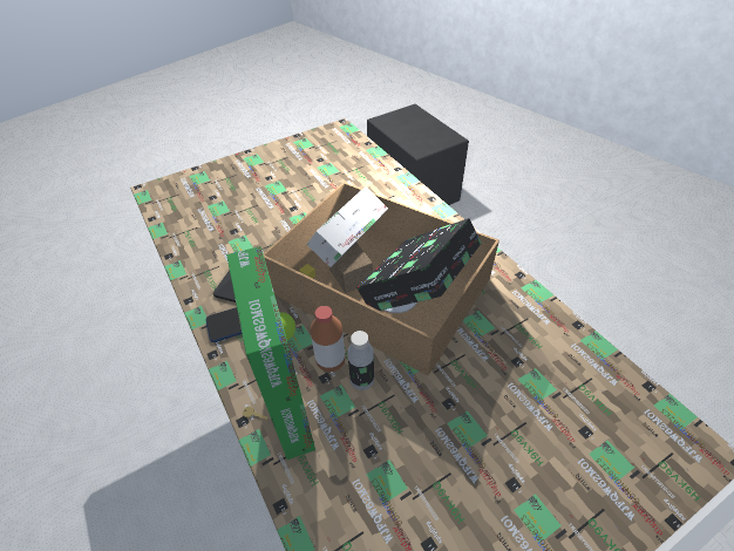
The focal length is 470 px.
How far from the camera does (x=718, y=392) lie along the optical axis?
5.359 ft

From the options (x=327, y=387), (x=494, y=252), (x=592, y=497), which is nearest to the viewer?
(x=592, y=497)

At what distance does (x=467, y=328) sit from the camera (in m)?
0.971

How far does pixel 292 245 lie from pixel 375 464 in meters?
0.499

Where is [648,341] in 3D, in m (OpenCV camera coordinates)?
(1.081, 0.254, 1.784)

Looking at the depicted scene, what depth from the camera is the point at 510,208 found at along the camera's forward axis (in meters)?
2.352

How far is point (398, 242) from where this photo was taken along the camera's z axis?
3.784ft

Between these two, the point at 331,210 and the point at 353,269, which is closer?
the point at 353,269

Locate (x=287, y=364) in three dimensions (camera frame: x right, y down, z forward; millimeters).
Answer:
(-102, 114, 598)

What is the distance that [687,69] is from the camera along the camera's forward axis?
2.294 m

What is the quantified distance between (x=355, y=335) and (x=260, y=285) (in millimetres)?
227

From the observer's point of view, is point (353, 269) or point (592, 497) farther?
point (353, 269)

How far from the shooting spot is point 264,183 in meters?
1.341

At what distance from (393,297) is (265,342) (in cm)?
37.0

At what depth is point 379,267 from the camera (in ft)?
3.212

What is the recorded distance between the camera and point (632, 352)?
1754 mm

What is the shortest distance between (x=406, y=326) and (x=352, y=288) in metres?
0.244
